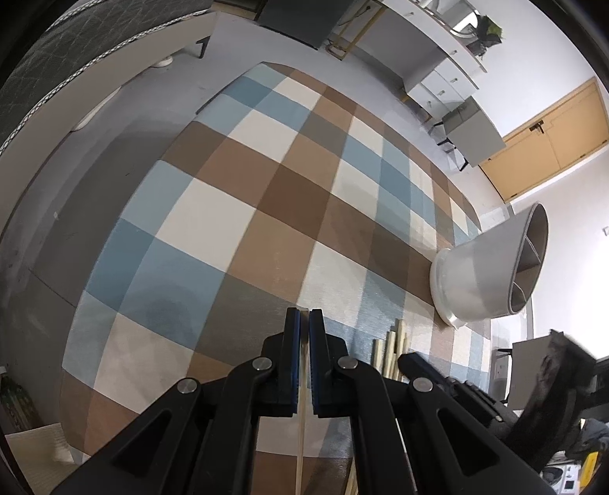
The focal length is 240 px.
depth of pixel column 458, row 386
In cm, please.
15.5 centimeters.
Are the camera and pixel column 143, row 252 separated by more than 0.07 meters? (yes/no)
Yes.
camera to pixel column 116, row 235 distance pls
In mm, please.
139 millimeters.
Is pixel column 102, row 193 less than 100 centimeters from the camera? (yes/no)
Yes.
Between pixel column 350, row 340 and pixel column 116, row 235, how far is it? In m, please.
0.213 meters.
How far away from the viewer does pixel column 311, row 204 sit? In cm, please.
23.3 centimeters.
